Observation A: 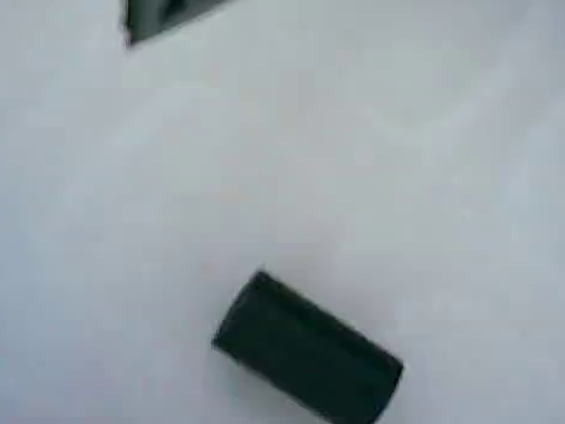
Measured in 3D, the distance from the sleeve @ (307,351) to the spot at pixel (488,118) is 0.138 m.
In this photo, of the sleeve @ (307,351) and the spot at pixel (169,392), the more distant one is the spot at pixel (169,392).
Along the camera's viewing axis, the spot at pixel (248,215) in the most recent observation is 0.257 m out.
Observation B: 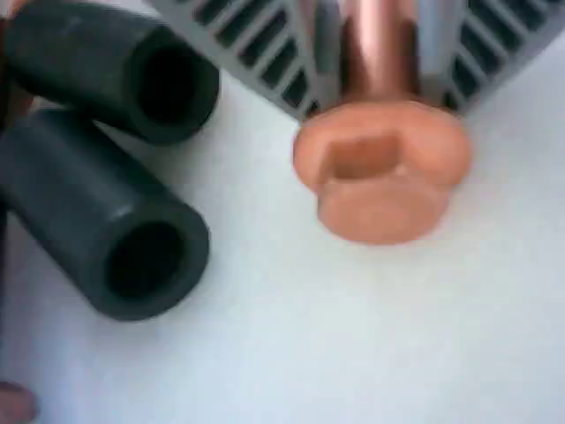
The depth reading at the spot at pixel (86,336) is 0.120 m.
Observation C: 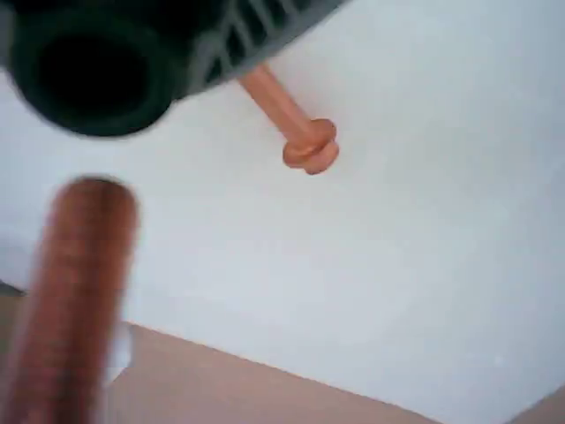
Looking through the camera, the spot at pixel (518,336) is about 0.225 m away.
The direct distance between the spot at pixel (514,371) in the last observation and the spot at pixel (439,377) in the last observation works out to 0.042 m.
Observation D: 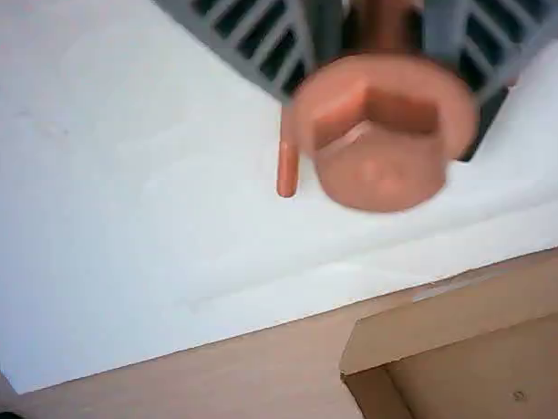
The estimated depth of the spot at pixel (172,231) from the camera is 0.274 m.
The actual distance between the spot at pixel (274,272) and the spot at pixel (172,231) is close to 0.074 m.
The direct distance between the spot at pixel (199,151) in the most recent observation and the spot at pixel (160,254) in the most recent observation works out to 0.076 m.
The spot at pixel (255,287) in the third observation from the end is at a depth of 0.134 m.
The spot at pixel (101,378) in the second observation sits 0.124 m from the camera.
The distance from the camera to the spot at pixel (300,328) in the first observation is 0.222 m.
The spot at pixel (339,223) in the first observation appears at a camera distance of 0.259 m.
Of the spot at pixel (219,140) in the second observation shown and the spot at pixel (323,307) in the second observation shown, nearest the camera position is the spot at pixel (219,140) in the second observation shown.
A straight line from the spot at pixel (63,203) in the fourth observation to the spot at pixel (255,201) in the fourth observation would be 0.131 m long.
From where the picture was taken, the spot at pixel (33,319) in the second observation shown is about 0.114 m away.
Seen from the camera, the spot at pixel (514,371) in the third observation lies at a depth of 0.221 m.
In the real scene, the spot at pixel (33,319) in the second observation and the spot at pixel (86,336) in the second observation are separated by 0.015 m, point to point.
